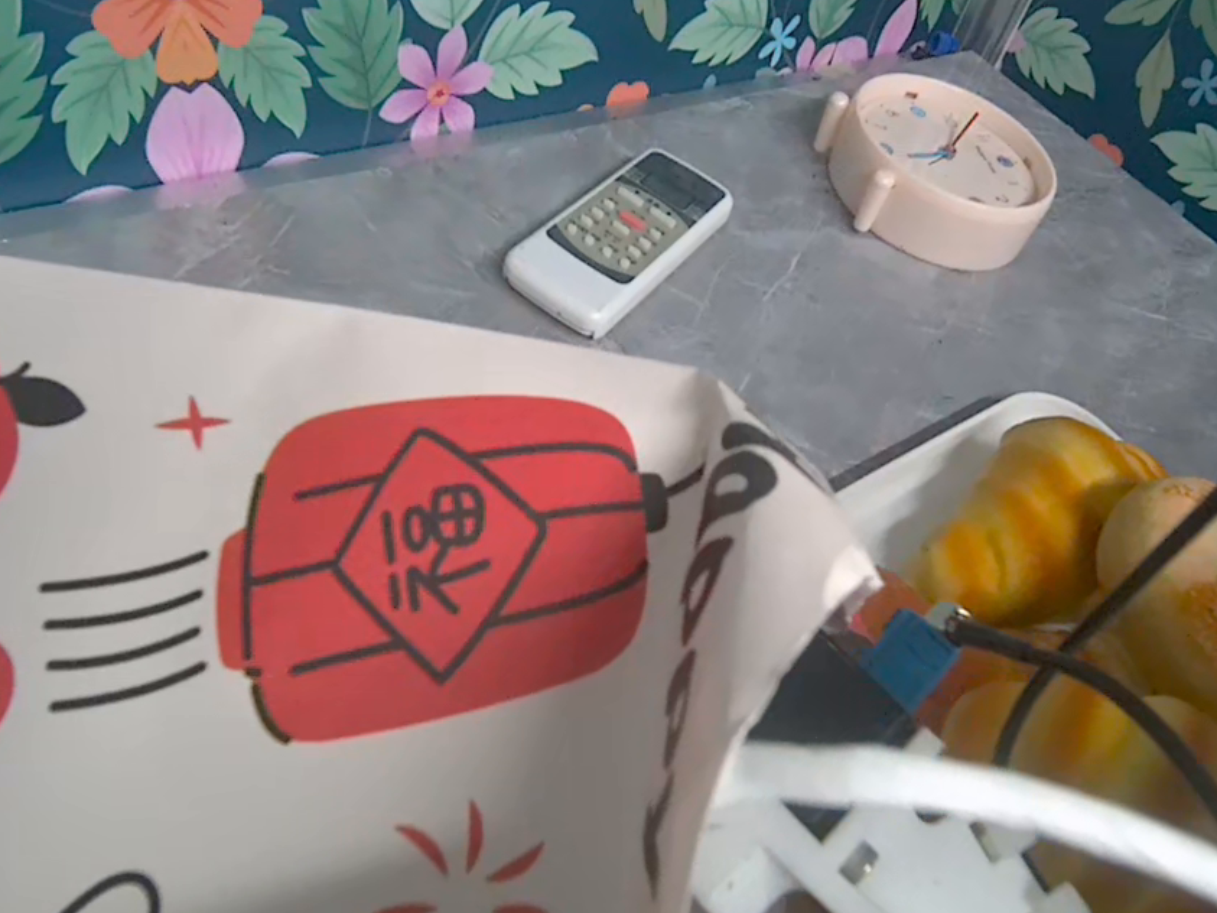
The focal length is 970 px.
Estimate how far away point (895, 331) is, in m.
0.485
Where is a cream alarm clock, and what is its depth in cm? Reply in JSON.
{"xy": [937, 171], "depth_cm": 53.4}
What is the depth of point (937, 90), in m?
0.578
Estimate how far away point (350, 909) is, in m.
0.133
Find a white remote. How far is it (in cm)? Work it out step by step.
Position in the image: (591, 262)
Edges: (582, 198), (659, 283)
Size in the image = sqrt((659 - 582)**2 + (283 - 198)**2) = 115 px
Actual size ~ 5.5 cm
Depth = focal length * actual size / size in the image = 970 * 5.5 / 115 = 46.4 cm
